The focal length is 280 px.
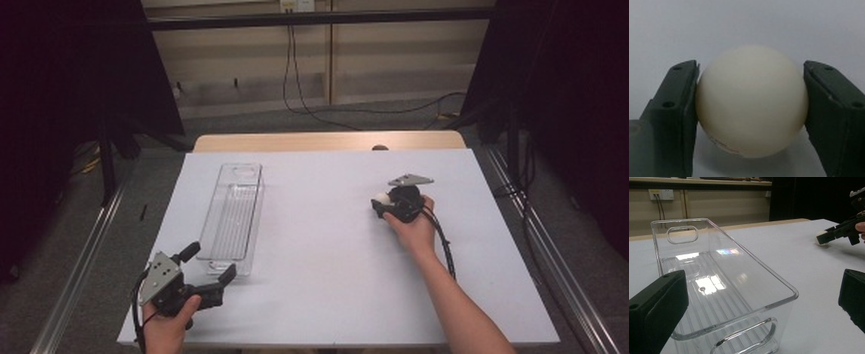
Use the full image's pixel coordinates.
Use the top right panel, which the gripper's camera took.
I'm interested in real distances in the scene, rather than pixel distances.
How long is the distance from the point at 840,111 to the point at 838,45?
0.265 ft

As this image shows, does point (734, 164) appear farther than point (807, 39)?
No

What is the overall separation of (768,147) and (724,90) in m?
0.02

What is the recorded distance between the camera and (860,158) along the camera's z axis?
77mm

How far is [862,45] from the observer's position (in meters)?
0.15

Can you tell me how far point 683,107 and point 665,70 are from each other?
6.3 centimetres

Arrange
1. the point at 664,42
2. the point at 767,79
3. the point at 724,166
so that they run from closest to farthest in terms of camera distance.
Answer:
the point at 767,79 < the point at 724,166 < the point at 664,42

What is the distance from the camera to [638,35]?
140 millimetres

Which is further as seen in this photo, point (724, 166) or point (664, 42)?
point (664, 42)

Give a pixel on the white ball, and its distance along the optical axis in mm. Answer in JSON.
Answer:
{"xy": [750, 102], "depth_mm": 76}

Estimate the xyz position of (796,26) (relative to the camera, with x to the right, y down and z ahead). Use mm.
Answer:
(27, -34, 150)

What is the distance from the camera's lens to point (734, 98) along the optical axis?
2.99 inches

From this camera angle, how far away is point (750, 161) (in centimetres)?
11.3

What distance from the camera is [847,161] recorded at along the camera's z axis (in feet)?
0.25

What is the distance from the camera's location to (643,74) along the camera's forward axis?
0.13 m

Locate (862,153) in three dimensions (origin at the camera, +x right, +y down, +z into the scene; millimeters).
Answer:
(30, 17, 76)

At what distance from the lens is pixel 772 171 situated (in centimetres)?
11.1
